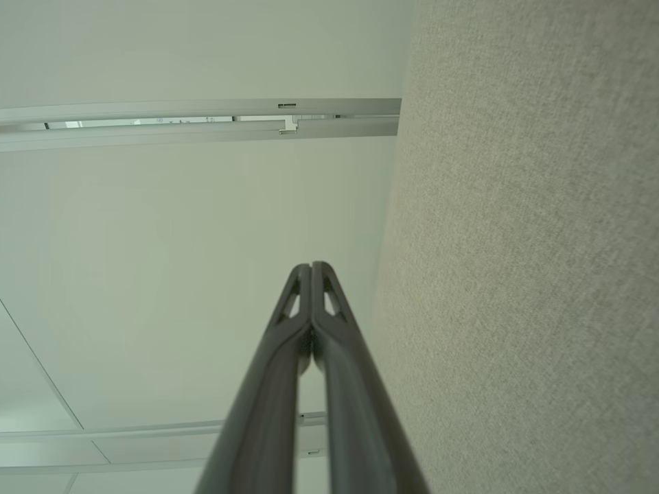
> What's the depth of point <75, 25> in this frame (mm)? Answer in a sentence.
From where the picture was taken, point <75, 25> is about 541 millimetres away.
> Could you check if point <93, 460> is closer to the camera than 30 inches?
No.
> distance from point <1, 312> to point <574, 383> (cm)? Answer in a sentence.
Measured point to point, point <1, 312> and point <574, 383> are 116.8 centimetres apart.
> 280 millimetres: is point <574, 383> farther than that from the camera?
No.
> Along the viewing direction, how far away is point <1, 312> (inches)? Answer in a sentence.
The camera is separated from point <1, 312> by 31.6 inches.
